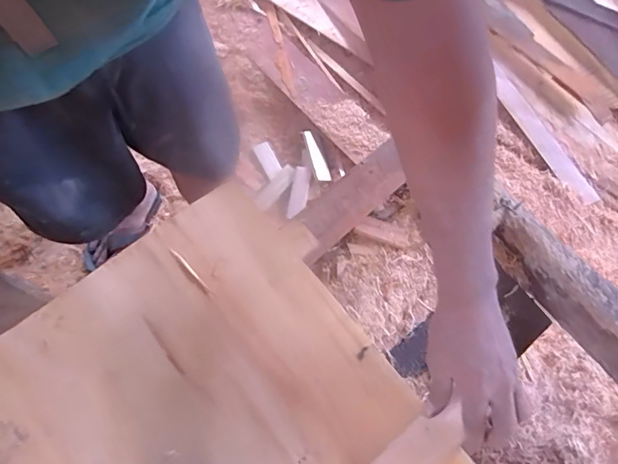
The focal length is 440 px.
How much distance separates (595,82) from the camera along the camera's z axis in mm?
1119

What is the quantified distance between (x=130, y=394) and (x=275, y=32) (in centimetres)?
116.9

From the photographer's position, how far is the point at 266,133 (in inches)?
50.99

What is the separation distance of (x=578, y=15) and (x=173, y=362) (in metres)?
1.36

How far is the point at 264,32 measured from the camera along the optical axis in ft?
4.40

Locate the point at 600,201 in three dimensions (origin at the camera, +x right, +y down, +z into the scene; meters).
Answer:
(0.717, -0.076, 1.019)

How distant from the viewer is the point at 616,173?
1052mm

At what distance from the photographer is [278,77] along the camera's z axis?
4.231 feet

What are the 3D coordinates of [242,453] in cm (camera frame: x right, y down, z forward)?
(-6.4, 21.6, 43.4)

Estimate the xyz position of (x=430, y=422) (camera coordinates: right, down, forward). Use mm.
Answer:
(120, 188, 423)

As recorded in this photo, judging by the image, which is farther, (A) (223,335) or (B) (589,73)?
(B) (589,73)

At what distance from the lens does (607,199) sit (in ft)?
3.36

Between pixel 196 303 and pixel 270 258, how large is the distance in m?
0.09

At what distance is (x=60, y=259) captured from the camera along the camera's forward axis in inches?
43.02

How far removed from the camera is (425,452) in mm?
416

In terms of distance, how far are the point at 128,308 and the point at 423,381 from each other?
370 mm

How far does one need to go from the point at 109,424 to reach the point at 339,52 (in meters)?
1.15

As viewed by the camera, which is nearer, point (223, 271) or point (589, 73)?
point (223, 271)

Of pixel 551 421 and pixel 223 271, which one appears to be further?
pixel 551 421

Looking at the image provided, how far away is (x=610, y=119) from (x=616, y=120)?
0.02 meters

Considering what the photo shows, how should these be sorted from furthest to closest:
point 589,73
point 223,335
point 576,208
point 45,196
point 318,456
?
point 589,73
point 576,208
point 45,196
point 223,335
point 318,456

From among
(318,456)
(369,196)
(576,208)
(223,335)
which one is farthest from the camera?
(576,208)

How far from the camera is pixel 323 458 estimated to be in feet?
1.40
